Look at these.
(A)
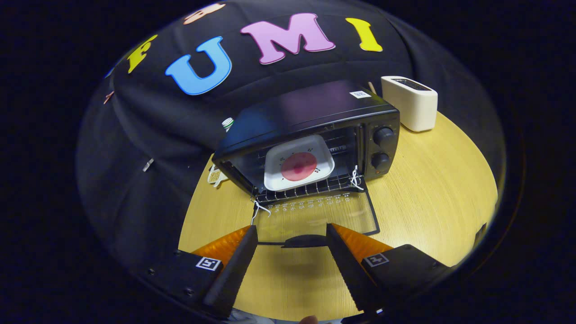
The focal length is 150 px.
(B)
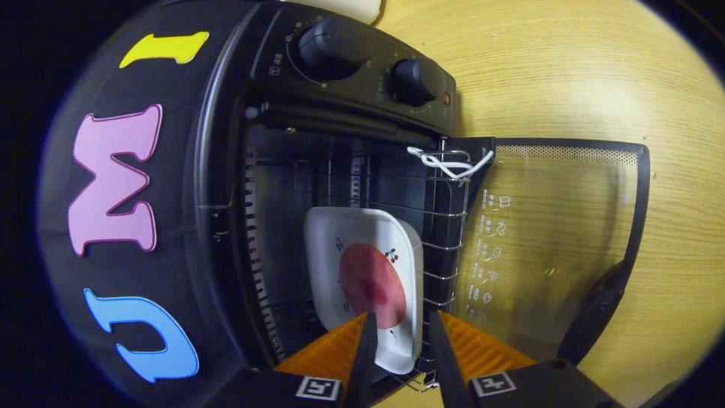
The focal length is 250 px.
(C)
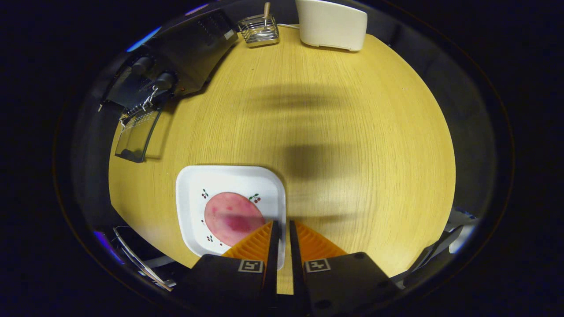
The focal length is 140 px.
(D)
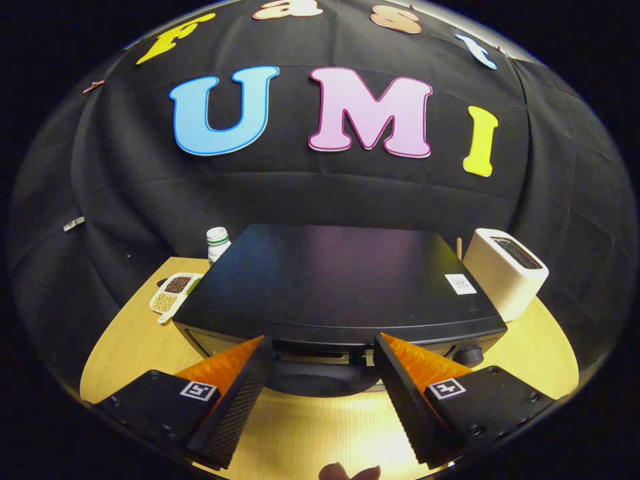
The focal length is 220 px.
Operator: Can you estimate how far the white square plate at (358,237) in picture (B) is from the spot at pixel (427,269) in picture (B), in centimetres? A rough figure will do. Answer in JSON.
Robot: {"answer_cm": 6}
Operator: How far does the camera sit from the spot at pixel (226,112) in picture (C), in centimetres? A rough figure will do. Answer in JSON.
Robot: {"answer_cm": 18}
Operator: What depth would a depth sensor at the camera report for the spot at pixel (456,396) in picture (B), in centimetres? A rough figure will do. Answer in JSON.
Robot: {"answer_cm": 5}
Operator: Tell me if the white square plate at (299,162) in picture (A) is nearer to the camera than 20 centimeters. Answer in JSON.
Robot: {"answer": false}
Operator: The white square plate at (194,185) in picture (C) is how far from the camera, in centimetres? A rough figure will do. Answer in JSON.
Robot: {"answer_cm": 17}
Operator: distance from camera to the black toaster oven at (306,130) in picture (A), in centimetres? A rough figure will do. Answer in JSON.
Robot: {"answer_cm": 20}
